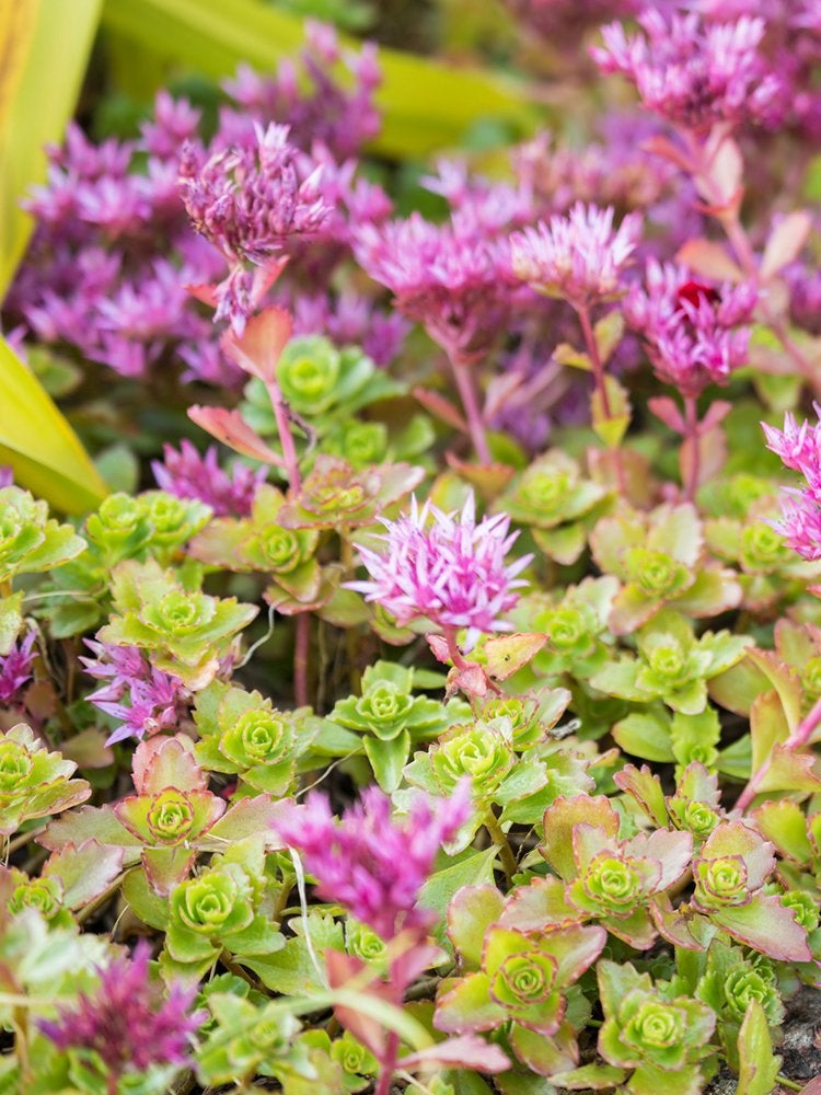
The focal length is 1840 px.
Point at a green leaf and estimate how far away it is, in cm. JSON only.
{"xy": [454, 884], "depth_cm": 33.1}
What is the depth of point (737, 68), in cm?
40.3
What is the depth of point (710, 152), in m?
0.415
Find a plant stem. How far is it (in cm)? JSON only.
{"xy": [600, 382], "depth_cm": 39.4}
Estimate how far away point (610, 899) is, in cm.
31.2
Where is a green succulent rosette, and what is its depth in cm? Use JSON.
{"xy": [671, 665], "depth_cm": 35.9}
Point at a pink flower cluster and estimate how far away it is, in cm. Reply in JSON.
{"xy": [374, 853], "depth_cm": 27.6}
